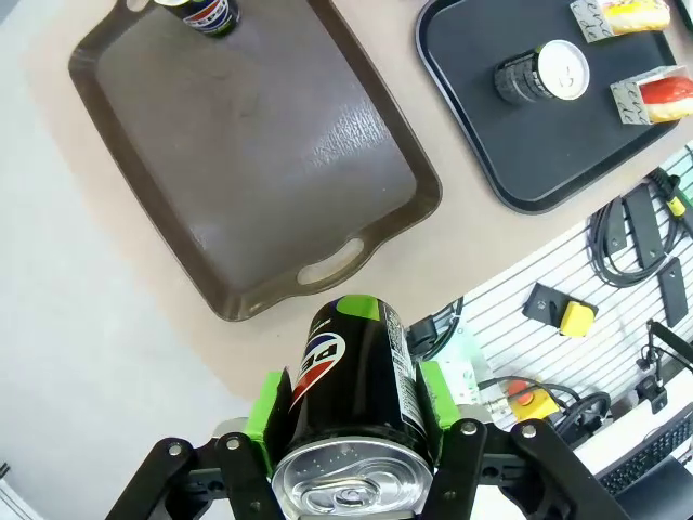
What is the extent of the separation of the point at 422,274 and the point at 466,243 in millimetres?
61

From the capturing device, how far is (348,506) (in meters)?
0.117

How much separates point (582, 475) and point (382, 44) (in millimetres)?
400

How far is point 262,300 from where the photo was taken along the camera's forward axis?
44.1 centimetres

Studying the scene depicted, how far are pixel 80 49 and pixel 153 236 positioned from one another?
25.3 cm

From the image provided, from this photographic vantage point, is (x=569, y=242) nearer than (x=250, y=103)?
No

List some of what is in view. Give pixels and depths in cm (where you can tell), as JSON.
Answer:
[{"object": "brown tray", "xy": [250, 130], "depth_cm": 39.0}, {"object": "can", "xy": [349, 374]}]

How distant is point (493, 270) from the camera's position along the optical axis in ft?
1.445

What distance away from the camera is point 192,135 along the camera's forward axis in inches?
15.38

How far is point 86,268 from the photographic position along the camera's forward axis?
1.467ft

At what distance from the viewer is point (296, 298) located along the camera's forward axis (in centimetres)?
45.4

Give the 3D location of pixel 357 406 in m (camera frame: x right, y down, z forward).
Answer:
(0.004, 0.047, 0.125)

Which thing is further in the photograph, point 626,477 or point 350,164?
point 626,477

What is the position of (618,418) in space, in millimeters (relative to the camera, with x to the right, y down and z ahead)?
(599, 338, 668)

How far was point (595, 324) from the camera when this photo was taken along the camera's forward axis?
0.637 metres

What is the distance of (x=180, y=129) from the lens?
38.8 cm

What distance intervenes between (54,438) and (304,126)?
0.809 meters
